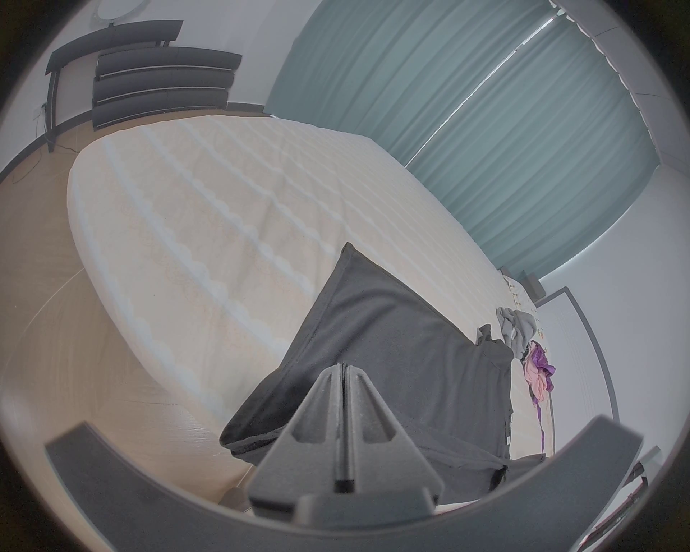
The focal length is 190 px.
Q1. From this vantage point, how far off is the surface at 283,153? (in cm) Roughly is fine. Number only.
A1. 36

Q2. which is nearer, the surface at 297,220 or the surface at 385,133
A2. surface at 297,220

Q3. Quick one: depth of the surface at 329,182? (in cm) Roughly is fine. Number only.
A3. 40

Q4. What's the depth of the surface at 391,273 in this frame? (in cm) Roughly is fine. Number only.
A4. 33

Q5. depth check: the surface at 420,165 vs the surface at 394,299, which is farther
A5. surface at 420,165

